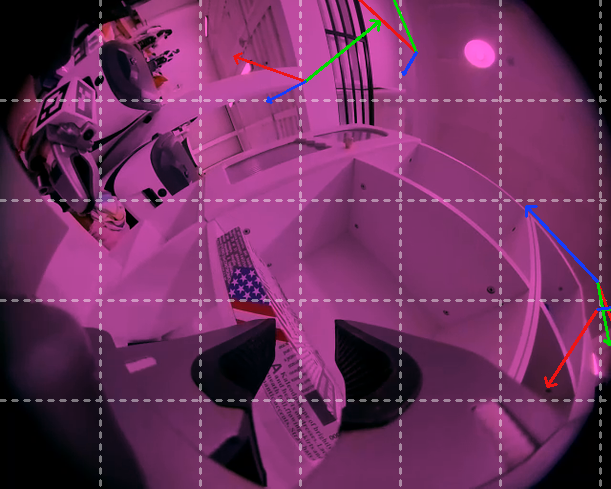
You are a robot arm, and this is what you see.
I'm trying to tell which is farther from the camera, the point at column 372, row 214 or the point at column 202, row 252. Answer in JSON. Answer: {"estimate": "point at column 372, row 214"}
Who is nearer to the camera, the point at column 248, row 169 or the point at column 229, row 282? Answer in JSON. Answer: {"estimate": "point at column 229, row 282"}
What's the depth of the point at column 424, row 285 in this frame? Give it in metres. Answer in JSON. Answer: {"estimate_m": 0.277}
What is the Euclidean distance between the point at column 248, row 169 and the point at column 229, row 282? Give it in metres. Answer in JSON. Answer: {"estimate_m": 0.286}
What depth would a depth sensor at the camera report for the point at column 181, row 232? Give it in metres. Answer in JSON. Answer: {"estimate_m": 0.211}
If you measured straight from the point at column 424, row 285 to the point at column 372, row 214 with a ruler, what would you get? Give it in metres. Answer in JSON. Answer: {"estimate_m": 0.213}
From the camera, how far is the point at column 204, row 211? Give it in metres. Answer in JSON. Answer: {"estimate_m": 0.218}
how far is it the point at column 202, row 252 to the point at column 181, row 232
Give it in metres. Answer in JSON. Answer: {"estimate_m": 0.054}
